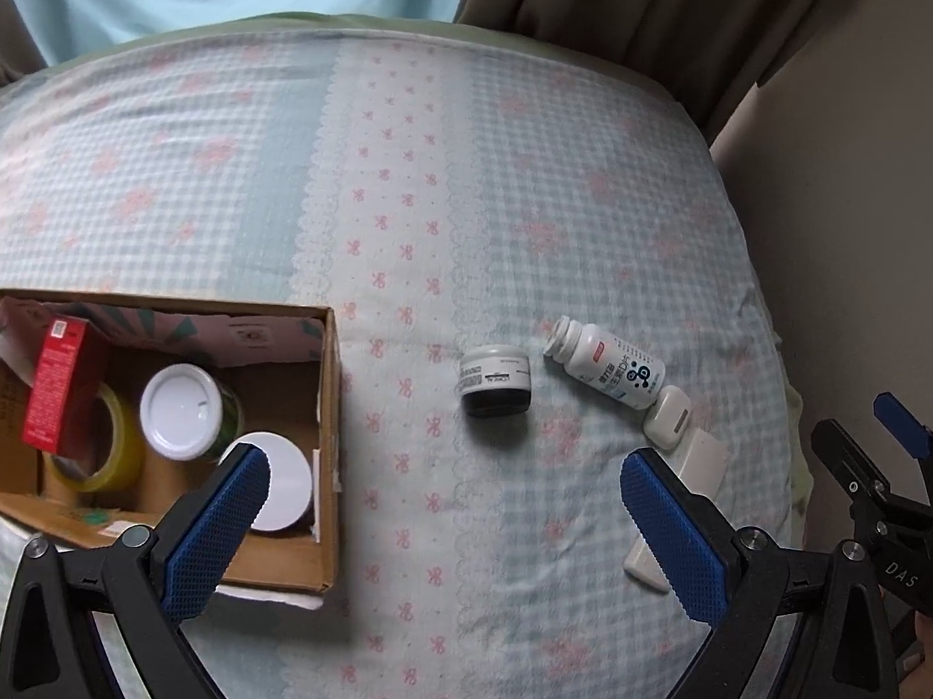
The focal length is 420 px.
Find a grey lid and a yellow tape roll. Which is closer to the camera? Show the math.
Grey lid: pixel (494, 352), depth ~ 31.4 cm
Yellow tape roll: pixel (115, 451), depth ~ 23.9 cm
Compare the depths: 23.9 < 31.4
Closer: yellow tape roll
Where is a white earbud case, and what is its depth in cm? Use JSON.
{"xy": [668, 419], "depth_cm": 35.1}
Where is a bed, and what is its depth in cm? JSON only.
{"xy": [447, 153], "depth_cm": 42.8}
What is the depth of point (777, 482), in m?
0.354
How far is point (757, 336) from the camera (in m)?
0.423
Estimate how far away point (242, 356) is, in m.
0.299
